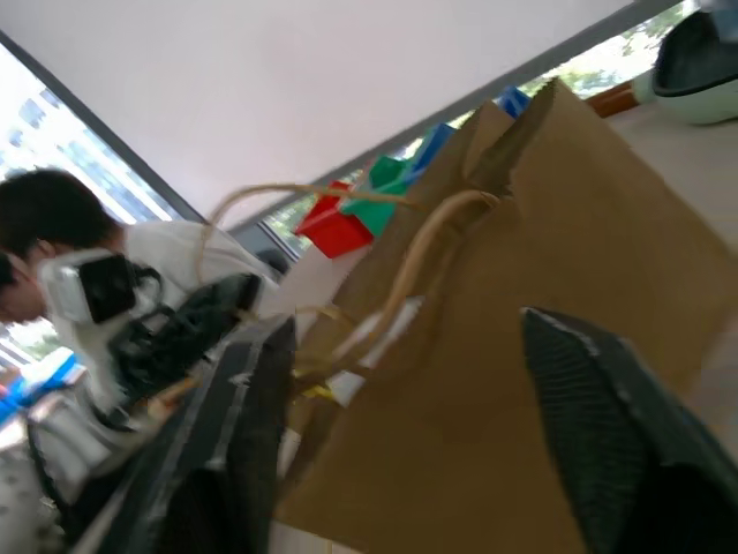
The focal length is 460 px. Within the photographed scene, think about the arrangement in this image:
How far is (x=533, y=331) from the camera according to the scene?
9.9 cm

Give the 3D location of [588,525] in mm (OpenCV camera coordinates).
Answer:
(38, 41, 75)

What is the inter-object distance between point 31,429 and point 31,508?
0.052 meters

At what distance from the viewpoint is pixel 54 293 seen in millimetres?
287

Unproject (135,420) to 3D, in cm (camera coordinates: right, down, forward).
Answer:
(-15.9, 10.0, 31.6)

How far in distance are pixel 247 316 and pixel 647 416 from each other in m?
0.243

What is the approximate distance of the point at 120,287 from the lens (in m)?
0.310

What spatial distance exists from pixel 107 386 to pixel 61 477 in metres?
0.103

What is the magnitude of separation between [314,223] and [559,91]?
0.544 metres

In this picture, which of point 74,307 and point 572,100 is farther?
point 74,307

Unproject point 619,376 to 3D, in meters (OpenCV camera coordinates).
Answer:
(0.039, 0.015, 0.068)

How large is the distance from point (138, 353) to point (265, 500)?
240 mm

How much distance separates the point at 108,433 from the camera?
1.053 ft

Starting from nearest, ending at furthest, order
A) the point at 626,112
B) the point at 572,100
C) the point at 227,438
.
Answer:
the point at 227,438 → the point at 572,100 → the point at 626,112

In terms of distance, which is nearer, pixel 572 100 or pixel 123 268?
pixel 572 100

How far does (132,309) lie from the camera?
12.20 inches

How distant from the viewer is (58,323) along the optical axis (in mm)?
288

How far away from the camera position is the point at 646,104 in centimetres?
43.4

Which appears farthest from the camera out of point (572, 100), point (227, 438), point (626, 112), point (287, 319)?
point (626, 112)

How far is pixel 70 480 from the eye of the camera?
325mm

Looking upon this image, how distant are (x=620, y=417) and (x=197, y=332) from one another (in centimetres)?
25.5

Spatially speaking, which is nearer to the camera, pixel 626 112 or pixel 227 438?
pixel 227 438

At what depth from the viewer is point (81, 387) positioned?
32.3 centimetres
